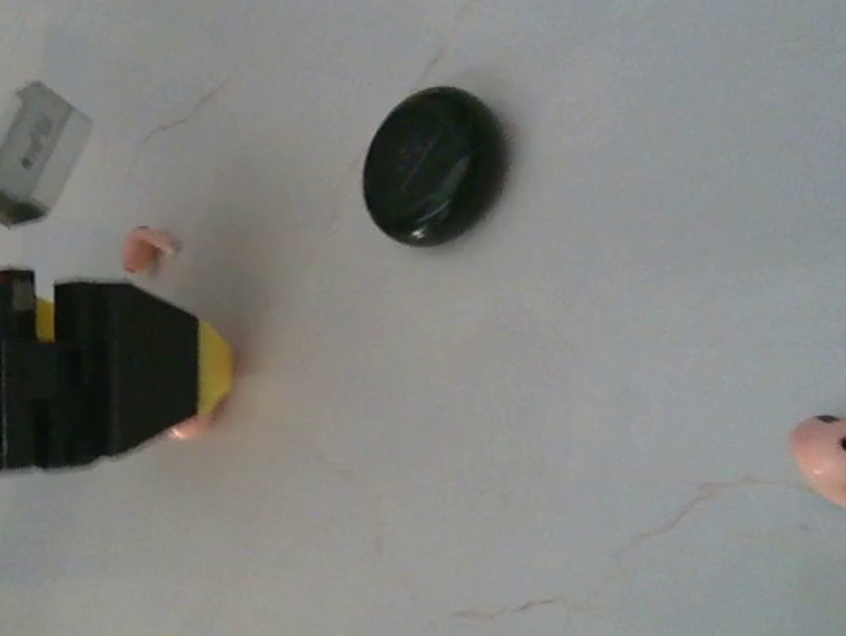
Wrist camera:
How wide is the black disc from the gripper's point of view?
Something like 4.7 cm.
Quick one: depth of the black disc?
Close to 23.1 cm.
How far does the small earbud at (841, 455) lie from the point of view of this shot?
14.9 cm, roughly.
